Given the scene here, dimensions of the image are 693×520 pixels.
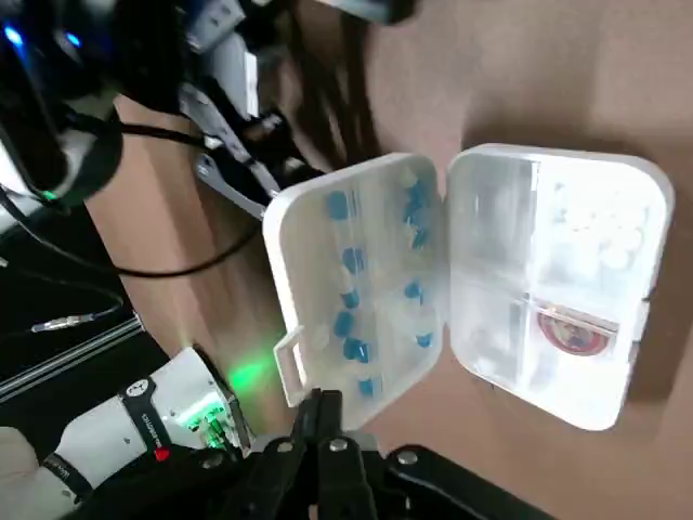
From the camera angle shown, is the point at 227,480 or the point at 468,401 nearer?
the point at 227,480

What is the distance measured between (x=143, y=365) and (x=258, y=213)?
125.7 centimetres

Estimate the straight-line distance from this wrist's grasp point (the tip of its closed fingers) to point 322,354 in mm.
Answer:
20

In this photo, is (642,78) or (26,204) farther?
(26,204)

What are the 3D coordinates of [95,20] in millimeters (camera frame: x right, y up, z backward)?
(-107, 103, -176)

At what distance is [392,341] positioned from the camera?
0.614 feet

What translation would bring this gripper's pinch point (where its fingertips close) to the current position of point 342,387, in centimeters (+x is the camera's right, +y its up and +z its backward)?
(0.6, 0.3, -1.7)

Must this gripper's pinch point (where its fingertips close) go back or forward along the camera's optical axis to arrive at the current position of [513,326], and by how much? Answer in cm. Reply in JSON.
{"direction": "forward", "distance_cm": 2.0}

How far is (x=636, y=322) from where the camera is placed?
0.450ft

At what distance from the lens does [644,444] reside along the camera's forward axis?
0.172m

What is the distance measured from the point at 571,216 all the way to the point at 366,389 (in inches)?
4.17

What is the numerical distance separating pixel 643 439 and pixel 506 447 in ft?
0.268

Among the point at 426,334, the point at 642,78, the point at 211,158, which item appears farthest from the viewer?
the point at 211,158

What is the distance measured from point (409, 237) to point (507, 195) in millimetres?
43

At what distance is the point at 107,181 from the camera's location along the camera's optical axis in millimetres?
241

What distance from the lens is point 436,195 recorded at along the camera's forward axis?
18.5 cm

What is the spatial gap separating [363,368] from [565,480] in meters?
0.131

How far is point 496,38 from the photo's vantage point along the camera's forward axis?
0.148 m

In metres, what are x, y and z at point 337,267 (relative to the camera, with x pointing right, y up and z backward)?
(-0.004, -0.002, -0.161)

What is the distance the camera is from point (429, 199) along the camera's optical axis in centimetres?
18.2

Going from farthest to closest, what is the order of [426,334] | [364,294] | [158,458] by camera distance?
[158,458]
[426,334]
[364,294]

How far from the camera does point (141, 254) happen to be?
0.805 m

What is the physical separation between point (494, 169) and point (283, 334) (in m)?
0.315

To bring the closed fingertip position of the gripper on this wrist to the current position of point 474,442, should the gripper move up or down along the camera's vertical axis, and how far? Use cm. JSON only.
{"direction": "down", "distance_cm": 5.8}

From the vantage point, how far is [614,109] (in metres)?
0.131

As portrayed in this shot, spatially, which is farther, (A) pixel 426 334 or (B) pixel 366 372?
(A) pixel 426 334

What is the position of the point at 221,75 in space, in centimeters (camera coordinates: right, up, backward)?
(-5.6, 8.3, -18.6)
